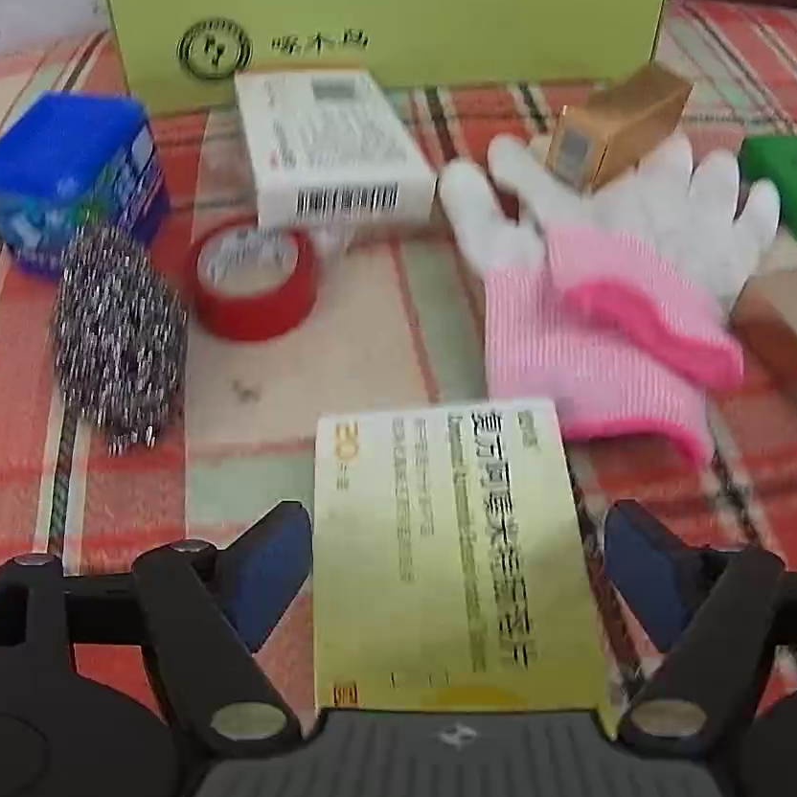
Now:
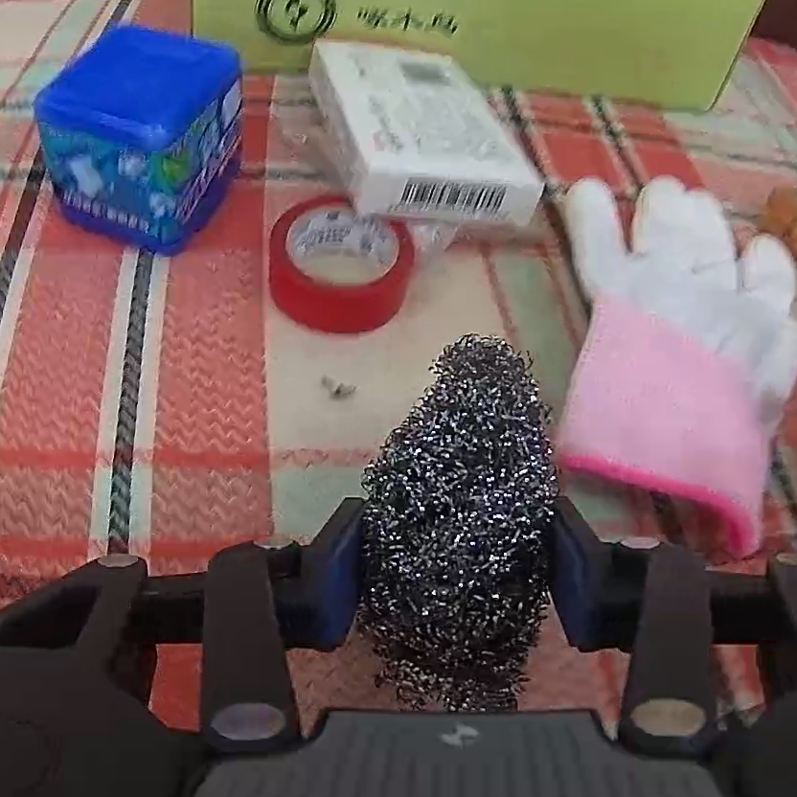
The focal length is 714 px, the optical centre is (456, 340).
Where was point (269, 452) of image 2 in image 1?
[185, 453]
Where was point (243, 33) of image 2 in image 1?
[171, 80]
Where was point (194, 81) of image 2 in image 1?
[100, 135]
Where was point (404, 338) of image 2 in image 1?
[312, 337]
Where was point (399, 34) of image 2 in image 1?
[314, 57]
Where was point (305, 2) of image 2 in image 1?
[220, 42]
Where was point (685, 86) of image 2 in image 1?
[609, 59]
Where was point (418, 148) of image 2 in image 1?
[311, 162]
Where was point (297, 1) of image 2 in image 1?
[213, 42]
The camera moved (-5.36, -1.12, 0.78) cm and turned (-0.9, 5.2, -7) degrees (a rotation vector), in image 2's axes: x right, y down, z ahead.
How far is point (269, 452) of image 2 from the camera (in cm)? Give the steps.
Match in image 1: (185, 453)
Lens distortion: too large to triangulate
Estimated depth ≈ 19.0 cm
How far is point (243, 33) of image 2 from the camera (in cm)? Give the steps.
Match in image 1: (171, 80)
Lens distortion: too large to triangulate
Estimated depth ≈ 28.6 cm
